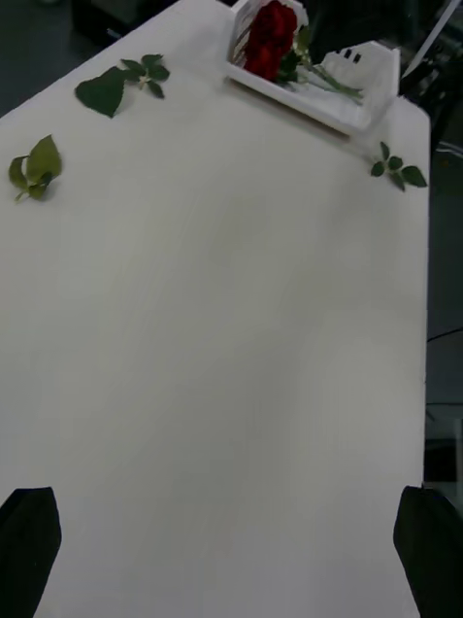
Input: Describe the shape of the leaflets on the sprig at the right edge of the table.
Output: They are small ovals, slightly pointed at the tips.
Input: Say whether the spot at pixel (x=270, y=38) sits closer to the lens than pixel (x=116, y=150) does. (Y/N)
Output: N
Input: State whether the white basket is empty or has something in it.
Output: The white basket has something in it.
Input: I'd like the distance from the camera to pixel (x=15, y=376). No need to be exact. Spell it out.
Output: Thirty-eight centimetres
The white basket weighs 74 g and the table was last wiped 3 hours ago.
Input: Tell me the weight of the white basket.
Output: The white basket weighs 74 g.
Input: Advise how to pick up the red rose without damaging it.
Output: Grip it gently by the stem and avoid squeezing the petals.
